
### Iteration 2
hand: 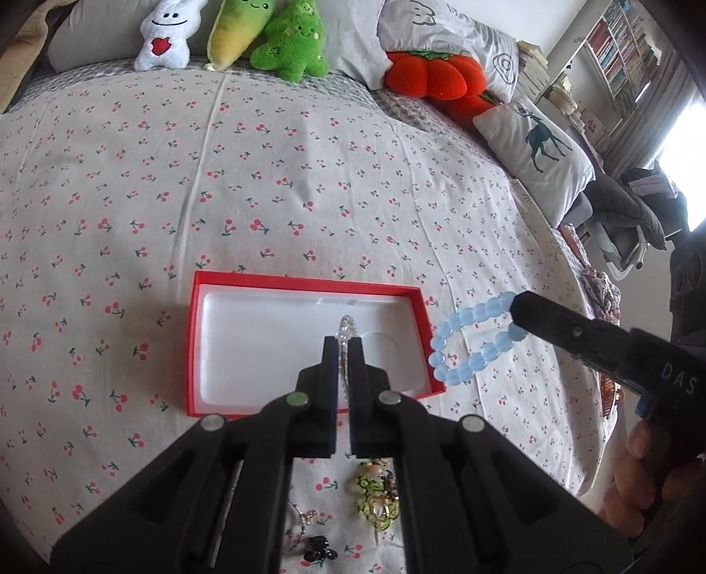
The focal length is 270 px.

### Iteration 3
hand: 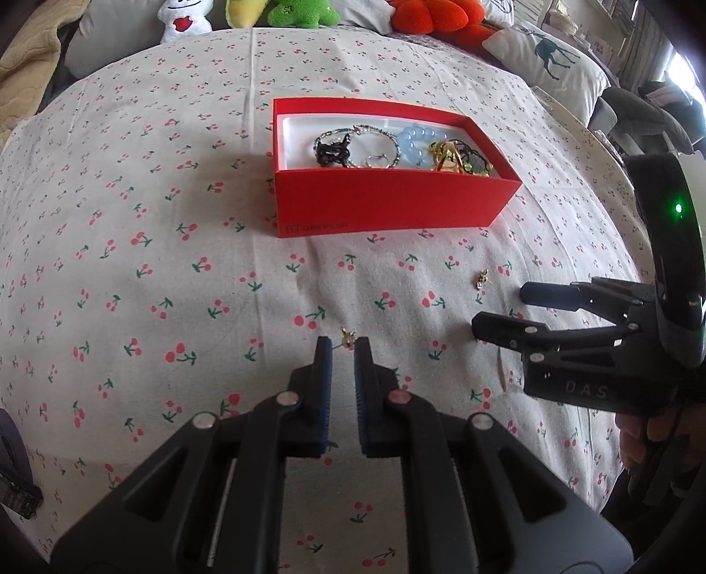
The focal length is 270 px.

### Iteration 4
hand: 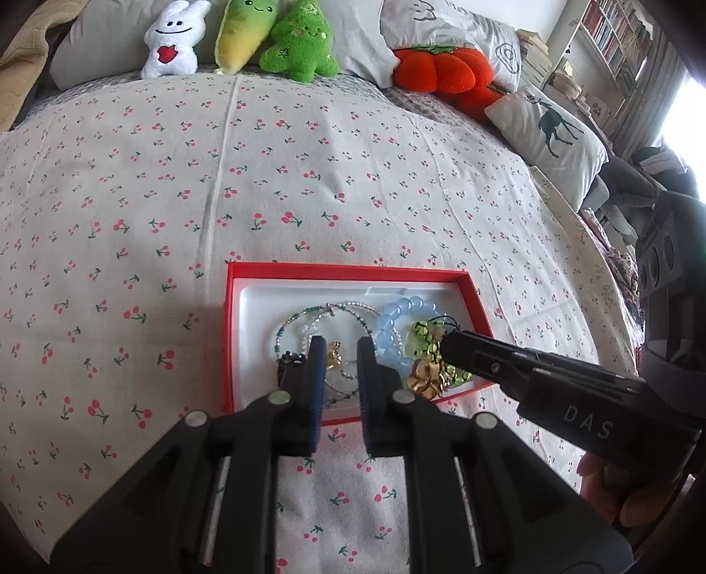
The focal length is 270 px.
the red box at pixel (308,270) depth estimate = 16.3 centimetres
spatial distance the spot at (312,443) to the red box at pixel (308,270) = 11.0 centimetres
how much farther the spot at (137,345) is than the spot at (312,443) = 7.3 centimetres
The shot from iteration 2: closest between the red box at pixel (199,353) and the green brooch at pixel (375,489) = The red box
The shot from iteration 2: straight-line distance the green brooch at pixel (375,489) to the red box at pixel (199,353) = 17.1 centimetres
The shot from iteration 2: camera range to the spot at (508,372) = 29.3 centimetres
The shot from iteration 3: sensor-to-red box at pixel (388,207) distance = 16.8 centimetres
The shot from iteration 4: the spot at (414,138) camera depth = 37.1 centimetres
